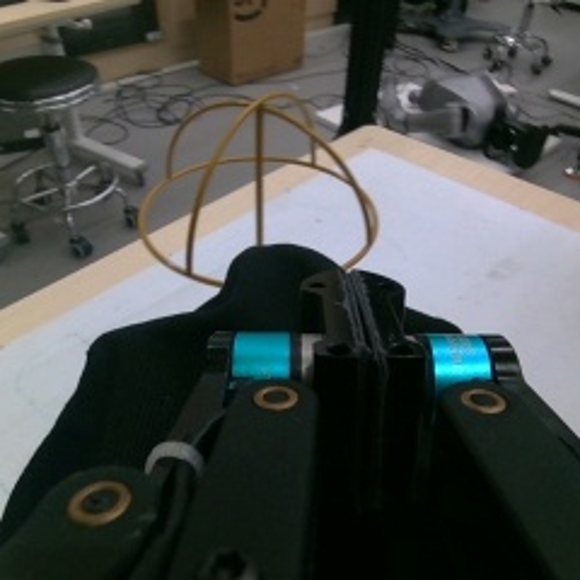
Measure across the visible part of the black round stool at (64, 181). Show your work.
True size ~ 57.9 cm
Endpoints: (34, 56), (82, 256)
Size in pixels = sqrt((82 - 34)**2 + (256 - 56)**2) = 206 px
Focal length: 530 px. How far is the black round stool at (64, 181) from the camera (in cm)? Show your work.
Distance = focal length * true size / size in pixels = 530 * 57.9 / 206 = 149.0 cm
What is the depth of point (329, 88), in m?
2.724
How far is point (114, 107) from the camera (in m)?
2.423
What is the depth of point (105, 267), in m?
0.586
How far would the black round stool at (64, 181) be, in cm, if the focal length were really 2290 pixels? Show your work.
Distance = focal length * true size / size in pixels = 2290 * 57.9 / 206 = 643.6 cm
